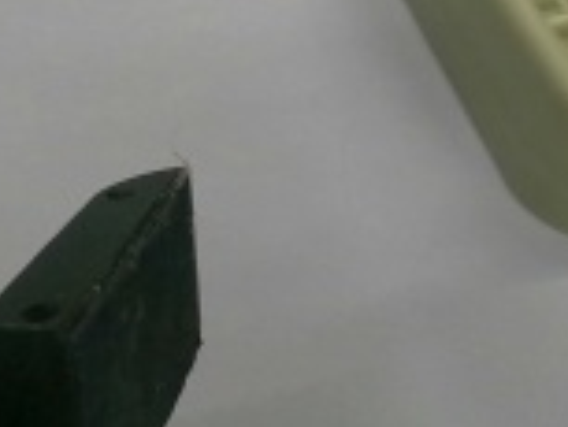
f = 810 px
* **viewer distance to the spot at pixel (x=335, y=280):** 15 centimetres
* **more distant of the spot at pixel (x=536, y=425) / the spot at pixel (x=157, y=12):** The spot at pixel (x=157, y=12)
* **the spot at pixel (x=439, y=79) range from camera:** 18 centimetres
* **the spot at pixel (x=369, y=113) depth from viewpoint:** 17 centimetres
